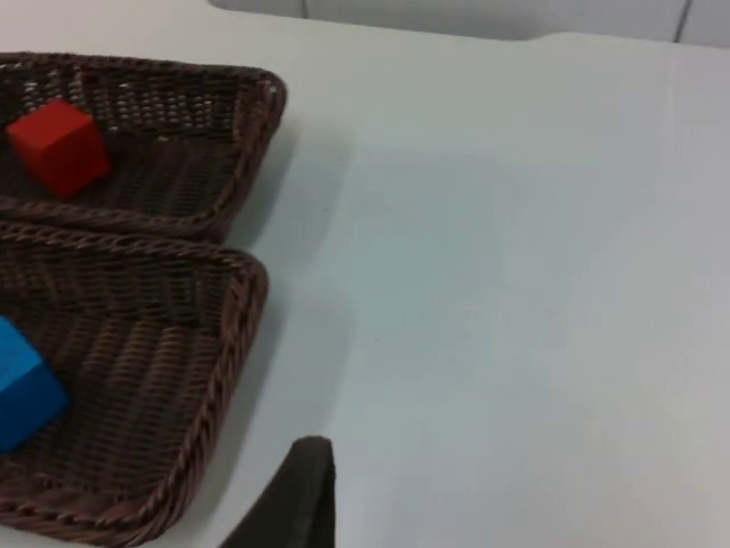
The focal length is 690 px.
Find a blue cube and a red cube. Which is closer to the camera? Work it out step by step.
Blue cube: pixel (19, 388), depth ≈ 40.0 cm
Red cube: pixel (59, 146), depth ≈ 53.1 cm
Compare the depths: 40.0 < 53.1
Answer: blue cube
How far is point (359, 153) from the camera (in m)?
0.61
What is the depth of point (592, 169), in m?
0.58
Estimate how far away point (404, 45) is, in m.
0.72
